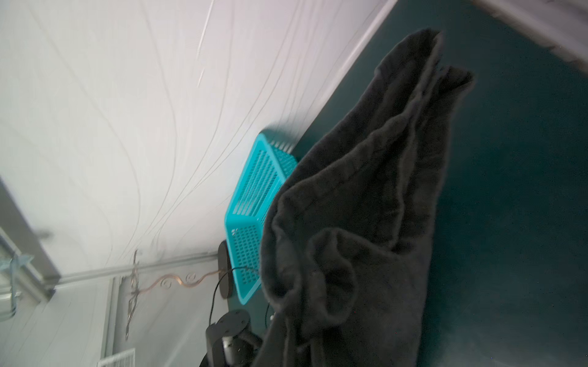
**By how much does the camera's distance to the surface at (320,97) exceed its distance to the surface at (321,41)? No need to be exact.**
around 9 centimeters

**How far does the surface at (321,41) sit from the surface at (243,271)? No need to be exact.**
around 56 centimeters

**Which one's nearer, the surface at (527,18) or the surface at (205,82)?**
the surface at (527,18)

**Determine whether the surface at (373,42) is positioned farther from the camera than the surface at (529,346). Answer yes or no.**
yes

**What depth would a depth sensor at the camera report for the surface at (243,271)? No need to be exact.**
around 60 centimeters

